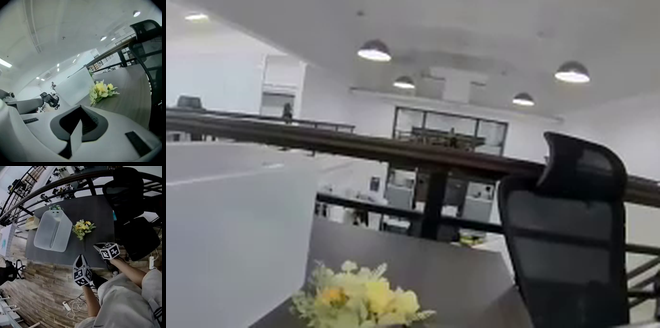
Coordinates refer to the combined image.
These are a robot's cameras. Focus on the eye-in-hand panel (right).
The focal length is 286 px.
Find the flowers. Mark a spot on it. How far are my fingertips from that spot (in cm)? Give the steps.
Where the fingertips would meet: pixel (416, 316), depth ≈ 11.0 cm
Flowers: pixel (360, 300), depth ≈ 35.3 cm
Ahead = object depth - fingertip depth = 35.3 - 11.0 = 24.3 cm
Right of the fingertips ≈ -5.6 cm
Down from the fingertips ≈ 9.6 cm
Distance = sqrt(ahead^2 + right^2 + down^2) = sqrt(24.3^2 + (-5.6)^2 + 9.6^2) = 26.7 cm
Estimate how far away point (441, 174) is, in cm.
89.0
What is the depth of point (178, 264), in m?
0.24
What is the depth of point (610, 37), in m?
3.76
